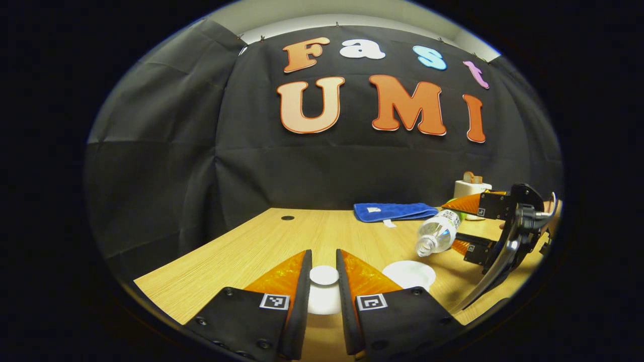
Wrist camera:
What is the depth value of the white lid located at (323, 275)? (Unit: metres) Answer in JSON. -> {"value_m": 0.103}
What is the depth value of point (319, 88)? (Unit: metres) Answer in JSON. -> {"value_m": 0.615}
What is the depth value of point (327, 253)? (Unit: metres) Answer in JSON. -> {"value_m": 0.371}
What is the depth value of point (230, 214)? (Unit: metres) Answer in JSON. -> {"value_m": 0.716}
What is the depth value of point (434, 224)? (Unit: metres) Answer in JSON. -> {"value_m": 0.206}
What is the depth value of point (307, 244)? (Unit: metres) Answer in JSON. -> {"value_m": 0.419}
